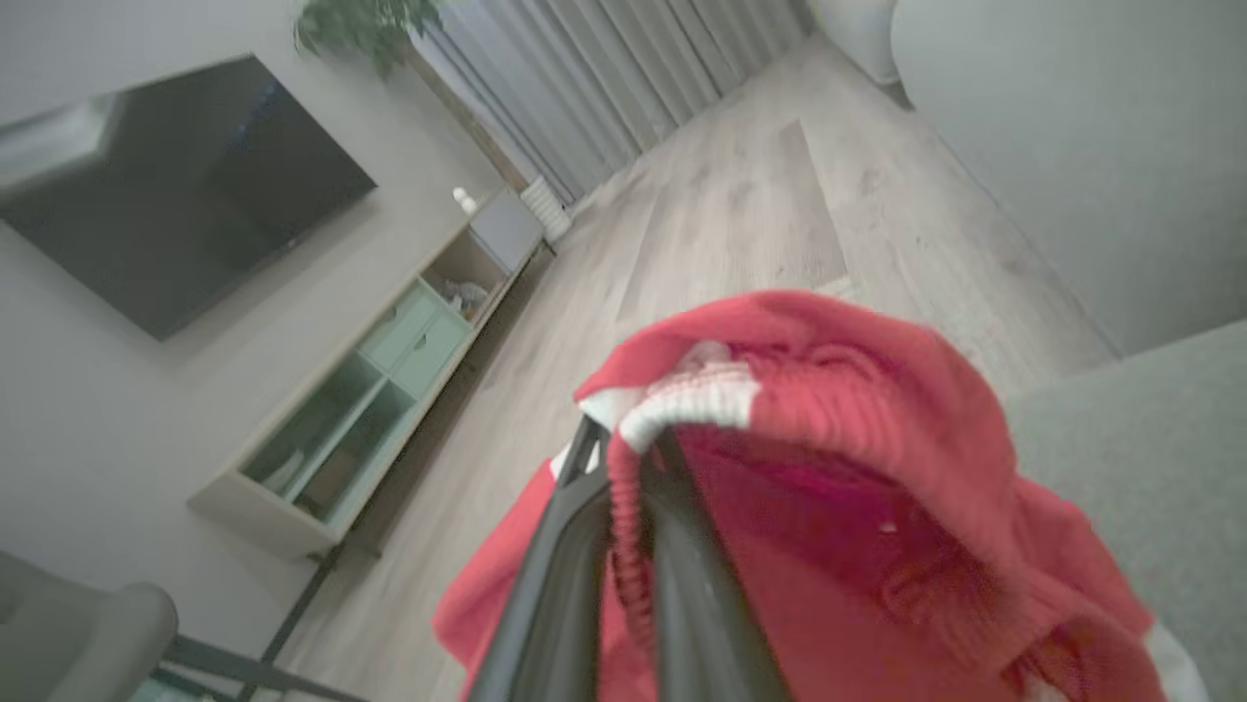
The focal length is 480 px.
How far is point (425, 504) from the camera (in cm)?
156.0
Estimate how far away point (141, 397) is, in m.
1.410
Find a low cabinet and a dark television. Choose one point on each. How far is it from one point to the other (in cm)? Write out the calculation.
Low cabinet: at (380, 390), depth ~ 171.6 cm
Dark television: at (174, 184), depth ~ 157.7 cm
Offset across the image ~ 98.7 cm
Depth offset = 171.6 - 157.7 = 13.9 cm
Total distance = sqrt(offset across the image**2 + depth offset**2) = sqrt(98.7**2 + 13.9**2) = 99.7 cm
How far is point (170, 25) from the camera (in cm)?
179.2
